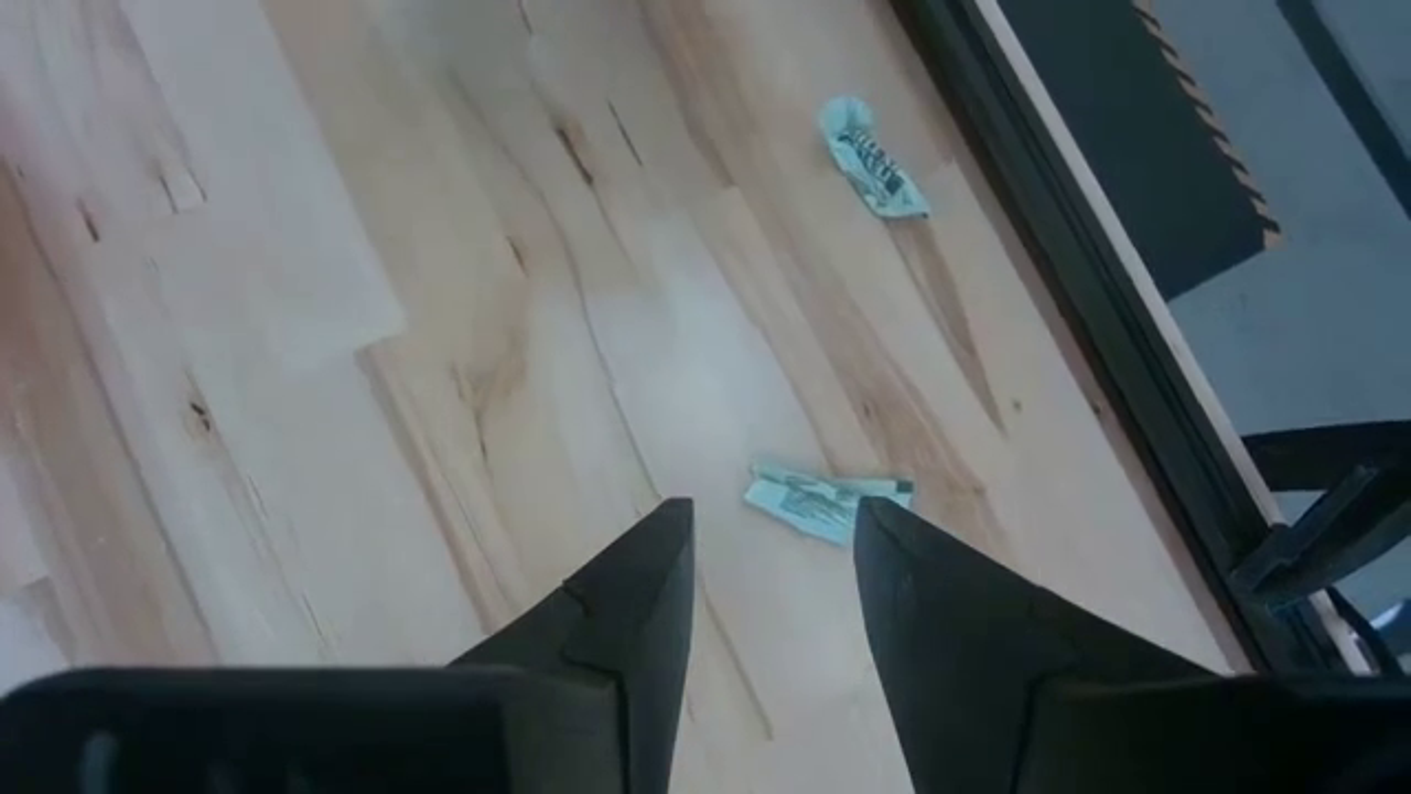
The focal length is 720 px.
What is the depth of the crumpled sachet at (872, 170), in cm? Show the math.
Physical size ≈ 5.2 cm
Endpoints: (829, 100), (903, 218)
Apparent size = √((903 - 829)² + (218 - 100)²) = 139 px
Distance = focal length × physical size / apparent size = 720 × 5.2 / 139 = 26.9 cm
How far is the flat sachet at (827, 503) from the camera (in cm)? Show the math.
Physical size ≈ 2.2 cm
Endpoints: (822, 539), (831, 478)
Apparent size = √((831 - 822)² + (539 - 478)²) = 62 px
Distance = focal length × physical size / apparent size = 720 × 2.2 / 62 = 25.5 cm
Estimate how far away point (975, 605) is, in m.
0.070
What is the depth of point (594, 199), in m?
0.265
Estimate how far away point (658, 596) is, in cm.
7.3
